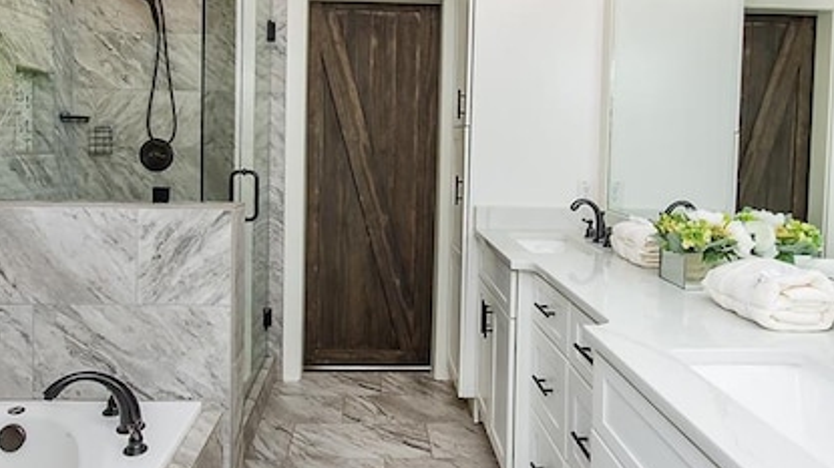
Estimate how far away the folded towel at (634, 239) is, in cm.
221.6
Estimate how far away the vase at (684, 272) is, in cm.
181.6
